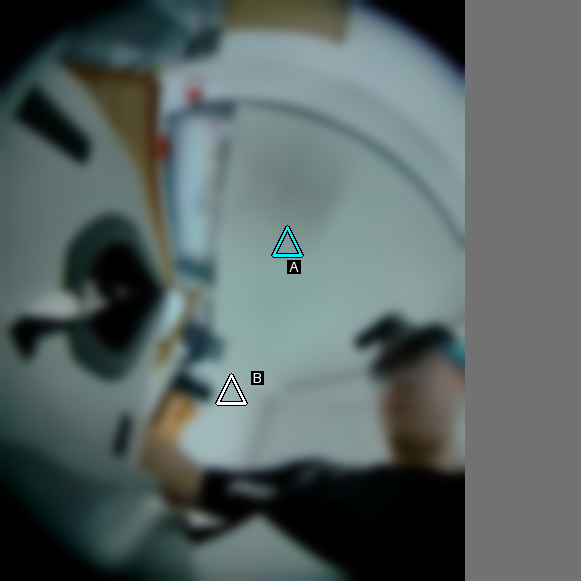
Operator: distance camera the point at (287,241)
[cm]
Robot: 51.1
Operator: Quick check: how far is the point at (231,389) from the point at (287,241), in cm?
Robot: 406.8
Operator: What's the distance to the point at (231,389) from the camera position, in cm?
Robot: 331.7
